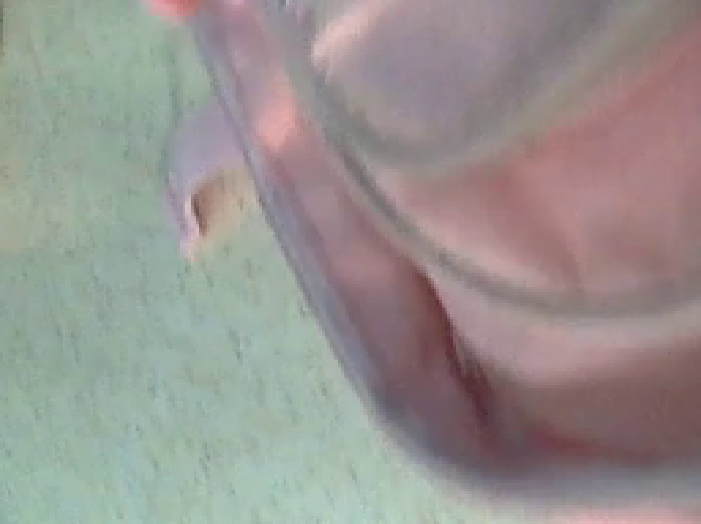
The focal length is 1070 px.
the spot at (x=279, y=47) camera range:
0.195 m.
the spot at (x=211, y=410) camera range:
0.357 m.
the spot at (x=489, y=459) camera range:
0.177 m.
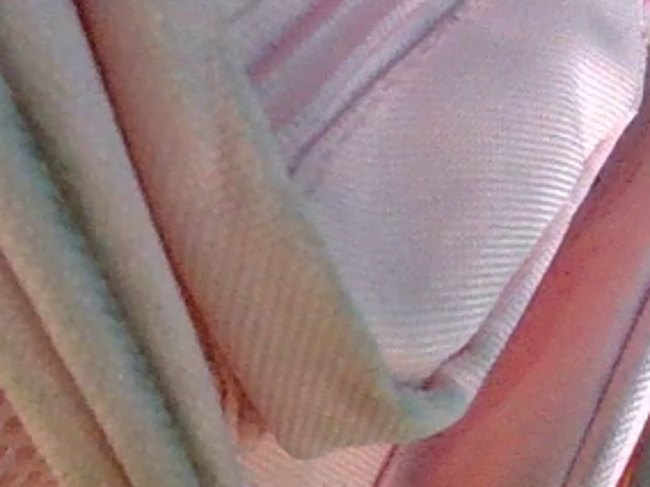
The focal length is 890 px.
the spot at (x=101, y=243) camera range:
0.064 m.
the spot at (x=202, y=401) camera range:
0.071 m.
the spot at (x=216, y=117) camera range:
0.073 m.
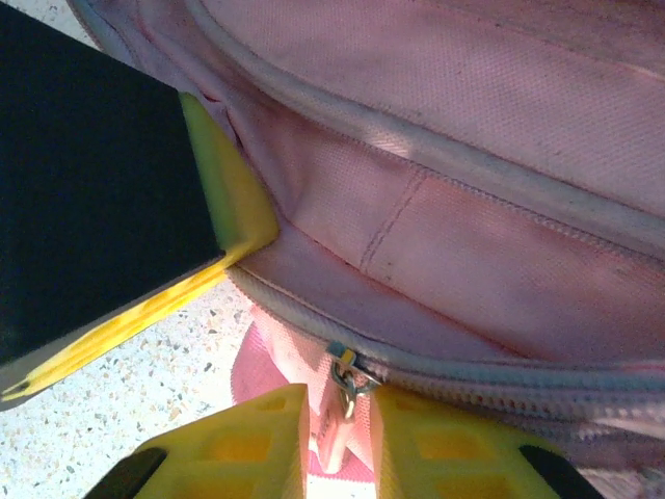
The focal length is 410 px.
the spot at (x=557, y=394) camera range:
0.065 m.
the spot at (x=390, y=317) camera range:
0.084 m.
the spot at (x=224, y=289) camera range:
0.167 m.
